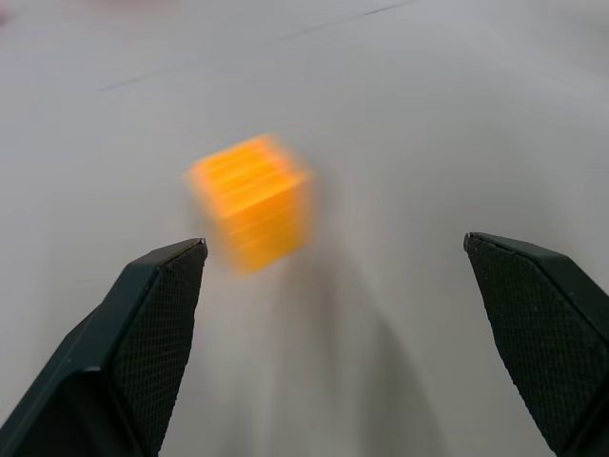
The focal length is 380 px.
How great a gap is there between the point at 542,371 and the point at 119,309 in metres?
0.077

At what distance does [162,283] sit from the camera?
0.071 meters

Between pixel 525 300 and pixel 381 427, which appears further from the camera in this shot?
pixel 381 427

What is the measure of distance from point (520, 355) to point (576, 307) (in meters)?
0.019

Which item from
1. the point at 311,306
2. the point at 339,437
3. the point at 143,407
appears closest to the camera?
the point at 143,407

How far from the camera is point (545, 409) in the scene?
0.068 meters

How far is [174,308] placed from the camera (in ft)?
0.250

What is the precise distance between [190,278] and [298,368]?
6.1 centimetres

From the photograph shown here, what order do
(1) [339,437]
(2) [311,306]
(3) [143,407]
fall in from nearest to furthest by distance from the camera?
(3) [143,407] < (1) [339,437] < (2) [311,306]

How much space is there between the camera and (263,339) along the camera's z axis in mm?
137

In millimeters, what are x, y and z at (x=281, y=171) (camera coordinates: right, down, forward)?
(-10, -22, 146)

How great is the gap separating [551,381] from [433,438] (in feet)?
0.180

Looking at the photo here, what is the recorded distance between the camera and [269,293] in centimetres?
15.1

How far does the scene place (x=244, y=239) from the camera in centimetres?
14.8

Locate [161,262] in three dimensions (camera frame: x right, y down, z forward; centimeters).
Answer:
(-2.9, 0.7, 7.5)

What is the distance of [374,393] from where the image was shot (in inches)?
4.83

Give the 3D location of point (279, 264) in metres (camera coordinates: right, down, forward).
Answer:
(-0.011, 0.015, 0.162)

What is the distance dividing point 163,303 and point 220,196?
0.073 m

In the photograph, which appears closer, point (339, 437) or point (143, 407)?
point (143, 407)

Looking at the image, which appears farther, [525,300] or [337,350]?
[337,350]

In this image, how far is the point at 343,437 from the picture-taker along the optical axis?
114mm

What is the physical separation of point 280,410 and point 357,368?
0.029 meters

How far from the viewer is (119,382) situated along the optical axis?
5.7 cm
